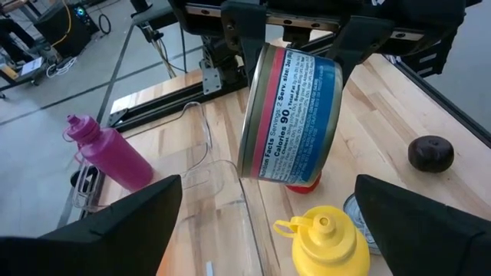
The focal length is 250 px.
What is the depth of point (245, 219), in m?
0.422
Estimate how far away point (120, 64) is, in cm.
323.7
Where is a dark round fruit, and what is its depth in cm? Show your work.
Position in the image: (430, 149)
Edge pixels: (431, 136), (431, 172)
Size in the image = 172 - 136 = 36 px
Actual size ≈ 5.4 cm
Distance from the camera = focal length × actual size / size in the image = 250 × 5.4 / 36 = 37.5 cm
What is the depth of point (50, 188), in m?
2.036
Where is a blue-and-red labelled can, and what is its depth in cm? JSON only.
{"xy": [292, 113], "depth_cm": 12.1}
